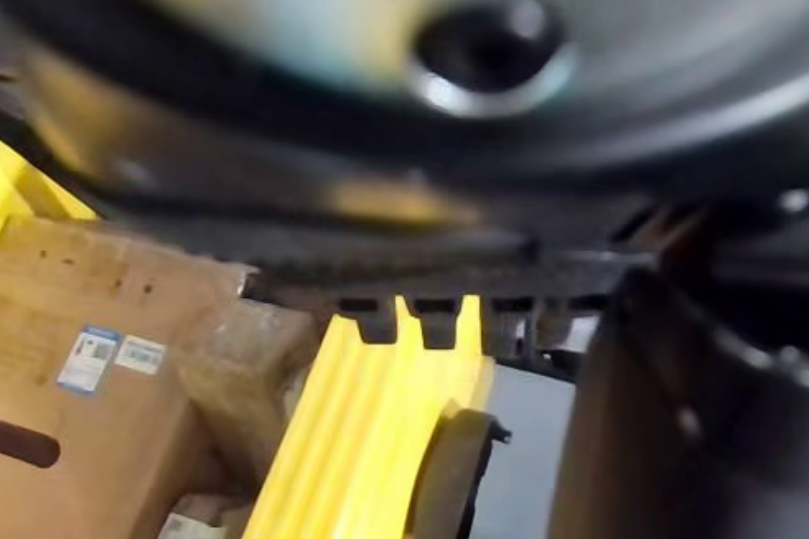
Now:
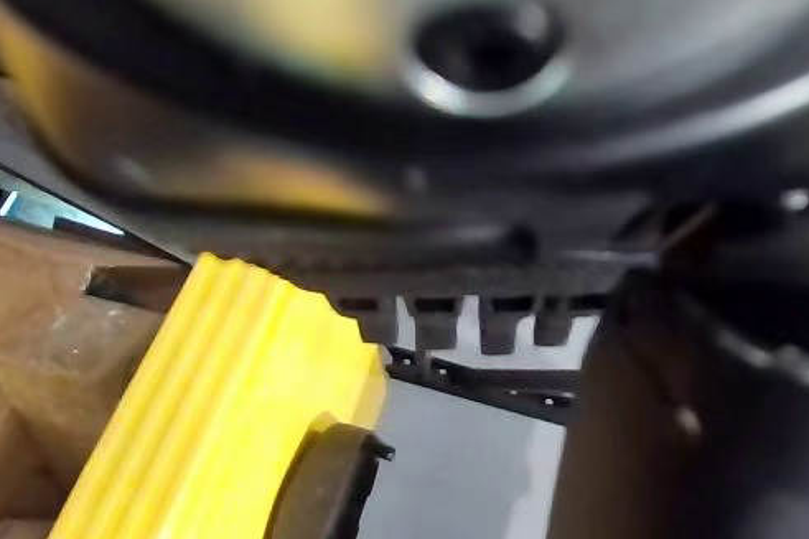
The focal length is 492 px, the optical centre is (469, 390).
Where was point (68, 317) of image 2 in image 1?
[230, 318]
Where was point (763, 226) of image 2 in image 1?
on the gripper
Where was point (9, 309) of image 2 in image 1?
[180, 313]
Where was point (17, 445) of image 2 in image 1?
[194, 431]
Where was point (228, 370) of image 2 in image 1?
[393, 363]
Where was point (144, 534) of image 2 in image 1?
[336, 508]
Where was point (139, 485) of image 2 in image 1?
[328, 465]
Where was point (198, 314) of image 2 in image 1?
hidden
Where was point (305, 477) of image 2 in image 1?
[442, 459]
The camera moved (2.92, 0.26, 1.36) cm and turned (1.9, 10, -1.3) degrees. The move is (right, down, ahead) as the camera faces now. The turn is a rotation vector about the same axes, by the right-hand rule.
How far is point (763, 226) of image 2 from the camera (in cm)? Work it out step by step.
In image 1: it moves with the camera, so can't triangulate
Estimated depth ~ 5.4 cm
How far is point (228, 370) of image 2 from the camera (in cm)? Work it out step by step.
In image 1: (393, 363)
Lens distortion: small
Without the rotation = (393, 363) rotated by (-1.9, -10, 1.3) degrees = (302, 376)
Parallax in x = 302 - 228 = 74 px
Pixels from centre = 302 - 469 = -167 px
Depth = (focal length * move right - pixels from centre * move ahead) / parallax = (492 * 2.92 - (-167) * 1.36) / 74 = (1436.64 - (-227.12)) / 74 = 1663.76 / 74 = 22.5 cm
